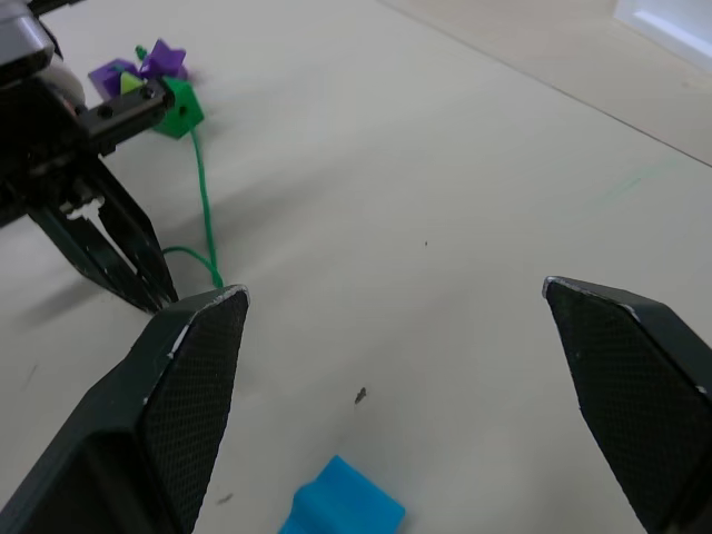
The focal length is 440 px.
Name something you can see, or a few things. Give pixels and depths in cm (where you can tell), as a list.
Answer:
- blue block [340, 506]: 13.6 cm
- dark green block [179, 108]
- lace [203, 195]

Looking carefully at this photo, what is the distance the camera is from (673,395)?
0.06 m

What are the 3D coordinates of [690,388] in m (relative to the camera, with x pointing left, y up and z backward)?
(-0.047, -0.018, -0.060)

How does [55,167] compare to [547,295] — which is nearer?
[547,295]

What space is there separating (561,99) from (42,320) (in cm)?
34.1

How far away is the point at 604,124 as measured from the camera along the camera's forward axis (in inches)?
10.89

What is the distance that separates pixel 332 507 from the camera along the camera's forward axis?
0.447ft

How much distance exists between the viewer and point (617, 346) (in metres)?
0.07

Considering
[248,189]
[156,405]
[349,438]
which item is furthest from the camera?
[248,189]

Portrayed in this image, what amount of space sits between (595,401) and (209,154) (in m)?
0.27

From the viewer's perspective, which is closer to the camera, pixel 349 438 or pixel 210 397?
pixel 210 397

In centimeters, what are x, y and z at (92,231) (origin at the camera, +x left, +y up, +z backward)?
(11.1, 1.3, -18.1)

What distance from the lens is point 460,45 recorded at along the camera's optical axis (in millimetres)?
364

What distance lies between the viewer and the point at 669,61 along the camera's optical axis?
12.59 inches

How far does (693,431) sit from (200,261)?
20.9cm

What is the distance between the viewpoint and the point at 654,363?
65mm

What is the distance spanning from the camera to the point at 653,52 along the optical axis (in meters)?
0.33

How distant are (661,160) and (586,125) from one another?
50mm
